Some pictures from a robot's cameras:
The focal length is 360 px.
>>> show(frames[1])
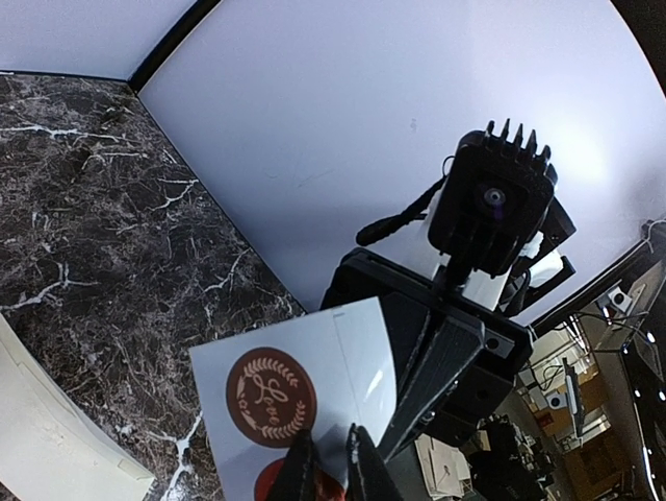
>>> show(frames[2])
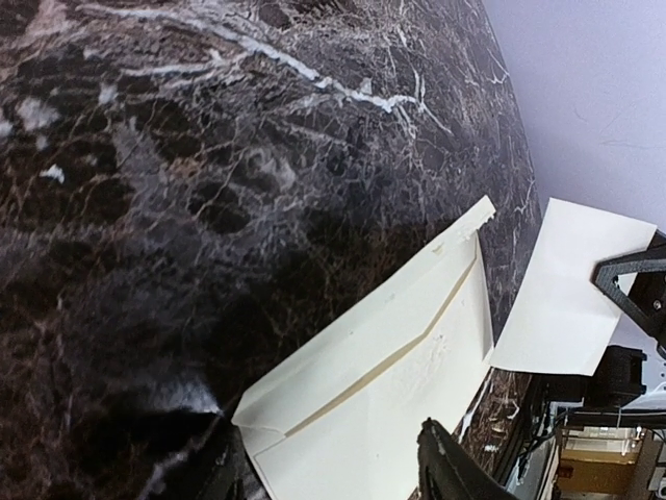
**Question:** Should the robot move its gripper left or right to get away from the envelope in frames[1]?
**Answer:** Right.

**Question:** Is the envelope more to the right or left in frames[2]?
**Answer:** Right.

